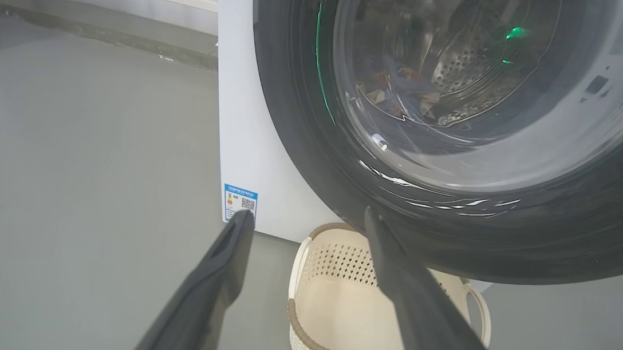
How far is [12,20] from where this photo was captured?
3.617 feet

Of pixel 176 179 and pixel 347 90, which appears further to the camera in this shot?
pixel 176 179

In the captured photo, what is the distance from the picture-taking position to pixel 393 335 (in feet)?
1.643

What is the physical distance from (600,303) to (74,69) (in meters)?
1.687

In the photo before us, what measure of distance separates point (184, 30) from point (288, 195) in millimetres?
990

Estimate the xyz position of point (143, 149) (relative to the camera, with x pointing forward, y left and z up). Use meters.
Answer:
(0.736, 0.440, 0.066)

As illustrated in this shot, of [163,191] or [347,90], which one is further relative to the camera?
[163,191]

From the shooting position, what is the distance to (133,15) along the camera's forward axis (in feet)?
3.665

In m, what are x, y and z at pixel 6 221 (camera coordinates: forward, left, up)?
(0.511, 0.571, -0.087)

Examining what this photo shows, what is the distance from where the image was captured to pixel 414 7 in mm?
320

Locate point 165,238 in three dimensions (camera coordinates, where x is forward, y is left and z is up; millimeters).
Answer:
(555, 285, -125)

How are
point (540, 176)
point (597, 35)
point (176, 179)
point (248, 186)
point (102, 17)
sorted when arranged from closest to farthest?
point (597, 35) < point (540, 176) < point (248, 186) < point (176, 179) < point (102, 17)

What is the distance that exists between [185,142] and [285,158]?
0.454 m

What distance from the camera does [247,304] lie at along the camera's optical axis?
0.491m

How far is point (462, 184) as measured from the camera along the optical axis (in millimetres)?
426

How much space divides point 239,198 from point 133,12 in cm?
107.4

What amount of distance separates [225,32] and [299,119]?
15.1 cm

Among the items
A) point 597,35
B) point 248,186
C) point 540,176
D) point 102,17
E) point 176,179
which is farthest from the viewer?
point 102,17

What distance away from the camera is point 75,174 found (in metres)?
0.627

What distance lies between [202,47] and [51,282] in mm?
879

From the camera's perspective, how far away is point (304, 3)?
305 millimetres

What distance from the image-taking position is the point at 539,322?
0.572 m

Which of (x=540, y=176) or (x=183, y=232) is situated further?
(x=183, y=232)
